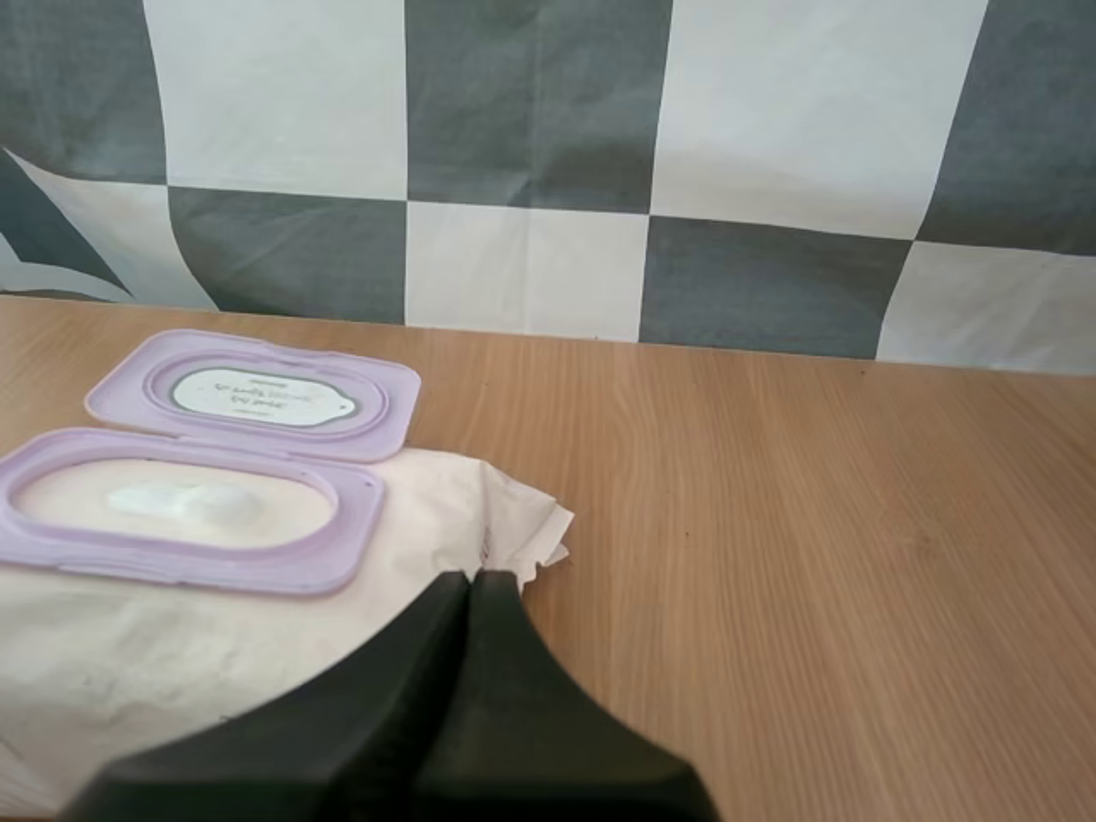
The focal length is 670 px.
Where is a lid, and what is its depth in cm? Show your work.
Position in the image: (245, 393)
Opposite edges: (113, 371), (409, 420)
Span in the image = √((409 - 113)² + (420 - 371)²) = 300 px
Real span ≈ 10.9 cm
Depth = focal length × real span / span in the image = 670 × 10.9 / 300 = 24.3 cm
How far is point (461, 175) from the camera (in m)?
0.42
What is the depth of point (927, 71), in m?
0.35
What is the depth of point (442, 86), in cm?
39.8
